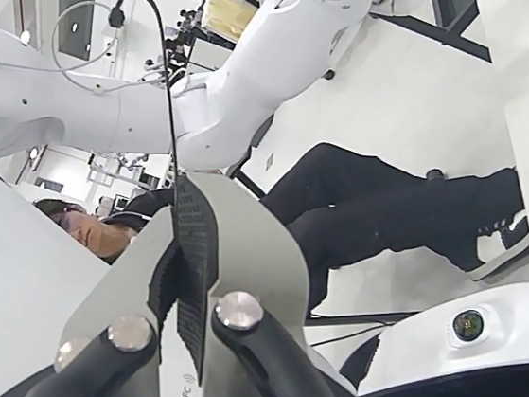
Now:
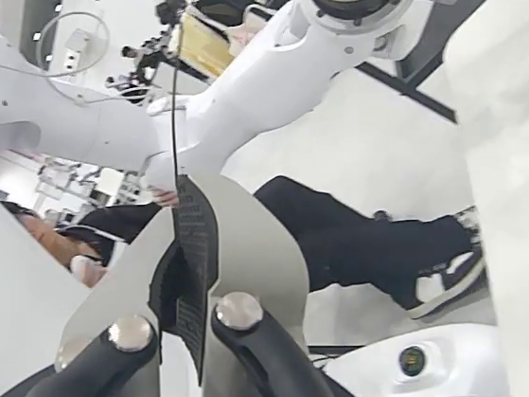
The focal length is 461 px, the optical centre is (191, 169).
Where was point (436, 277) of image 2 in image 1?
[496, 235]
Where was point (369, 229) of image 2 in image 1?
[417, 192]
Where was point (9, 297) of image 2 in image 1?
[42, 289]
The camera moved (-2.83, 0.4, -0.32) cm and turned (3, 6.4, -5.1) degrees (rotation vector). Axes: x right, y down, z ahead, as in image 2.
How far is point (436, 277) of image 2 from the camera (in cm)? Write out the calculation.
Same point in image 1: (496, 235)
Lens distortion: too large to triangulate
Estimated depth ≈ 98.6 cm
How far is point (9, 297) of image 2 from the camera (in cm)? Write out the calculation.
Same point in image 1: (42, 289)
Lens distortion: small
With the camera's turn undone = (42, 289) rotated by (-3, -6.4, 5.1) degrees = (-32, 304)
Parallax in x = -32 − 9 = -41 px
Pixels from centre = -32 − 191 = -223 px
Depth = (focal length × move right − pixels from centre × move ahead) / parallax = (461 × (-2.83) − (-223) × (-0.32)) / (-41) = (-1304.63 − 71.36) / (-41) = -1375.99 / (-41) = 33.6 cm
